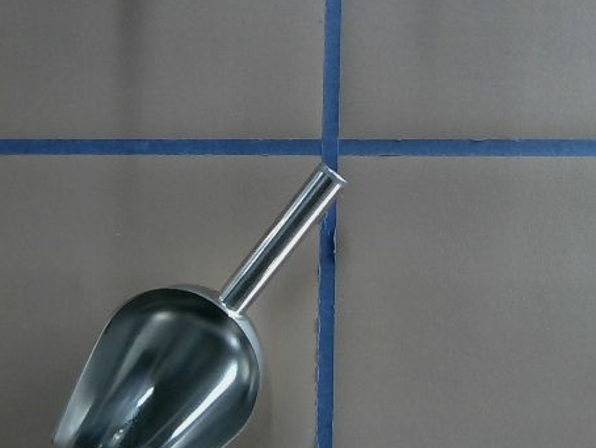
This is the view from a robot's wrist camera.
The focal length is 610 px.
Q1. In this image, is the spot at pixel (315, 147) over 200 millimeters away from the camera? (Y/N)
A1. Y

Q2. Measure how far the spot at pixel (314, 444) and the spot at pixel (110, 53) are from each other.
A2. 280 millimeters

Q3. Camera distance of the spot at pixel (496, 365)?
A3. 365 millimeters

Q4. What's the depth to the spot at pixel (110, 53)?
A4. 396 millimeters

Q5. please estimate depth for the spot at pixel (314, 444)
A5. 373 millimeters

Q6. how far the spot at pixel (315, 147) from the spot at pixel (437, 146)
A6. 76 millimeters

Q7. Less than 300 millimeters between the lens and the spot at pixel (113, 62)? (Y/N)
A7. N

